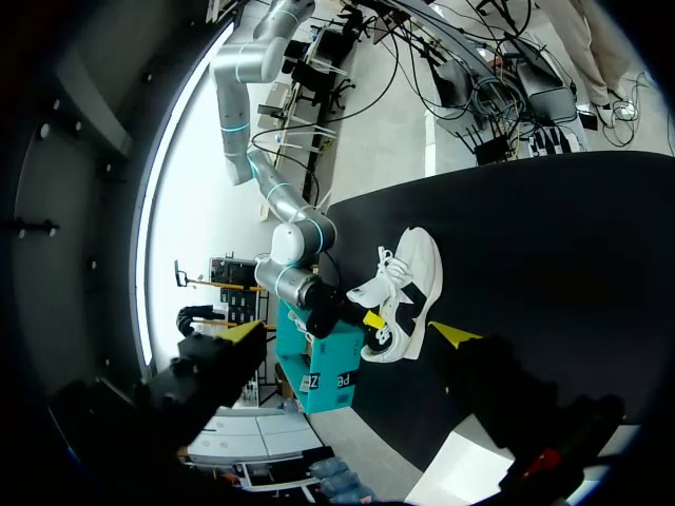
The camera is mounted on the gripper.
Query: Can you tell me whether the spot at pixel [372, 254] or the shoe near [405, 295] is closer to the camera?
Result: shoe near [405, 295]
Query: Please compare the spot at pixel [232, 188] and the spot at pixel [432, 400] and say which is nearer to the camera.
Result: spot at pixel [432, 400]
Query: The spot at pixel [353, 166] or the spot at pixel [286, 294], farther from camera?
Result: spot at pixel [353, 166]
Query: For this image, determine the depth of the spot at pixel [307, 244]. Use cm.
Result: 52.2
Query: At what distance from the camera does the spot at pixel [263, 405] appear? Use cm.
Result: 272.5
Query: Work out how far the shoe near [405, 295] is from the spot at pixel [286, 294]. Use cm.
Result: 28.0
